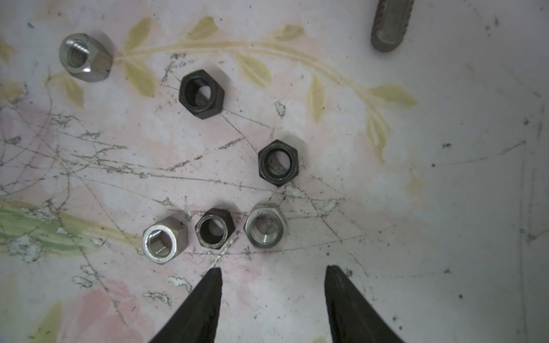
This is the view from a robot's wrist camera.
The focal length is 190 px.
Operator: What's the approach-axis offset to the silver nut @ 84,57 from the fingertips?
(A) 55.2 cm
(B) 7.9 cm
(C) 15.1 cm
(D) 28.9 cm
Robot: (B)
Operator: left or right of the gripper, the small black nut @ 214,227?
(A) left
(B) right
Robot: (A)
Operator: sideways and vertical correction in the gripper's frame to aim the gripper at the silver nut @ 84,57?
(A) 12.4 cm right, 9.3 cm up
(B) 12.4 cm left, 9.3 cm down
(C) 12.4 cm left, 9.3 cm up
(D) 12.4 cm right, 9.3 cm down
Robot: (C)
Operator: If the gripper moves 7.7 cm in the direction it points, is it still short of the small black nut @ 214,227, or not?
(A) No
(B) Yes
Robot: (A)
